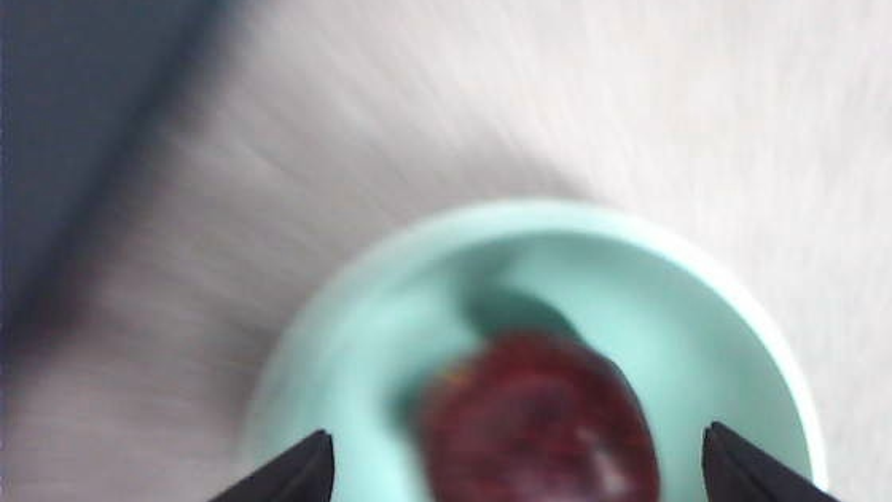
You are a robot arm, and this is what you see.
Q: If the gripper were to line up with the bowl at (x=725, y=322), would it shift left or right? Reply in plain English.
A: Hmm, right.
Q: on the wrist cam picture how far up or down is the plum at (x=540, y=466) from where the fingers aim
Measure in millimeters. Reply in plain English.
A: Jog 16 mm down.
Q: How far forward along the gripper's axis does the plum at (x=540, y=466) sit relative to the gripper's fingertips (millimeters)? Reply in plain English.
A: 18 mm or so.
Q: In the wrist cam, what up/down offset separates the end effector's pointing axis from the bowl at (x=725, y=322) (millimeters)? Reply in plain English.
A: That's 5 mm up, gripper frame.
